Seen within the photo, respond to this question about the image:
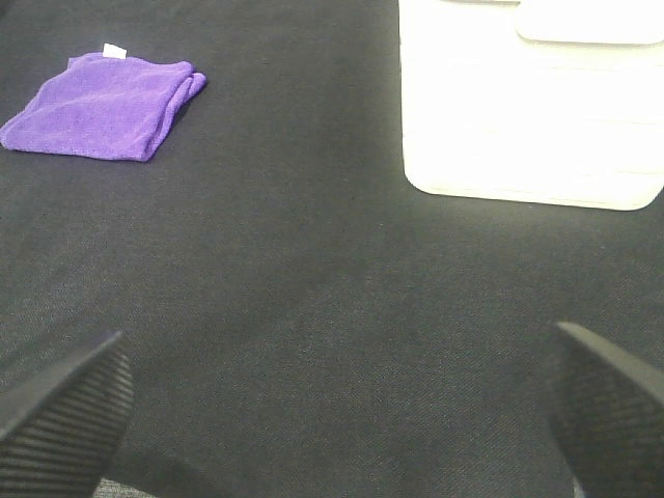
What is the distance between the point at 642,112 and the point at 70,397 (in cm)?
38.2

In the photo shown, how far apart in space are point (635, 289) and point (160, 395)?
0.36 m

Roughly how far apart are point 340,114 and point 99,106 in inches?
10.27

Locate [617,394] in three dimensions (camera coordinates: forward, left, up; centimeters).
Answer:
(8.9, -4.9, -2.8)

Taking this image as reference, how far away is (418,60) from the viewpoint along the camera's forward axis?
14.08 inches

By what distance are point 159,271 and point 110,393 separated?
353 millimetres

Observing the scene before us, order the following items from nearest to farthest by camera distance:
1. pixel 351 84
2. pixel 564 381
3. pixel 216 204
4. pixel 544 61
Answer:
pixel 564 381 < pixel 544 61 < pixel 216 204 < pixel 351 84

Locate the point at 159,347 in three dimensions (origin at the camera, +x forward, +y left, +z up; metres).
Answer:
(0.393, 0.130, -0.087)

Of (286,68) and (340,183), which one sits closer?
(340,183)

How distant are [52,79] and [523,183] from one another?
0.53 meters

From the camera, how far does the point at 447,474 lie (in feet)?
1.08

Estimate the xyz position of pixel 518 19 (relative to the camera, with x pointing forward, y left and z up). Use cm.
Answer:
(30.6, -10.8, 12.4)

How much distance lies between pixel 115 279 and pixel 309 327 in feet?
0.56

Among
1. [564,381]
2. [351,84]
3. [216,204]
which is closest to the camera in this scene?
[564,381]

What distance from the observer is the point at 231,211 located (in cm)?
47.9

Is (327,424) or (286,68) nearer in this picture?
(327,424)

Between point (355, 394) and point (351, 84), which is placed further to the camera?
point (351, 84)

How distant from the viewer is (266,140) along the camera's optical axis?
54.0 centimetres

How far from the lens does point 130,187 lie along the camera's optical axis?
0.50 meters

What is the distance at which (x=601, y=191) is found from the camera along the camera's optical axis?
0.43 m

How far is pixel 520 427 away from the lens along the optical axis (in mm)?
345

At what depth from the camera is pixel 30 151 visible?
1.781 ft

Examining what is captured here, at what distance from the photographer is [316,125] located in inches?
21.74
